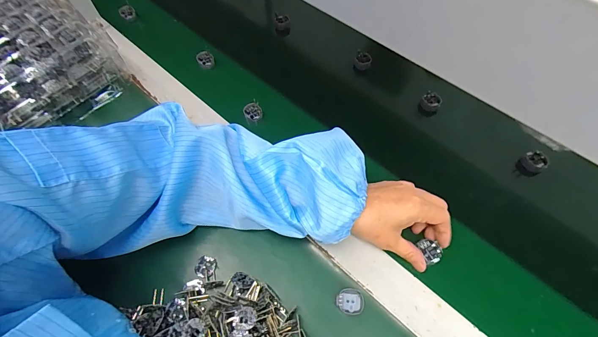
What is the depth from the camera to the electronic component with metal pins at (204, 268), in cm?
36.2
